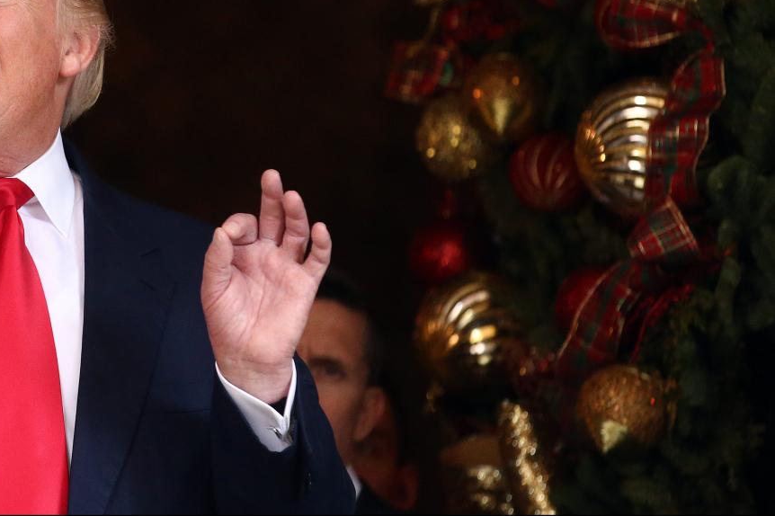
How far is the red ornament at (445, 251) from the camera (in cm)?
737.1
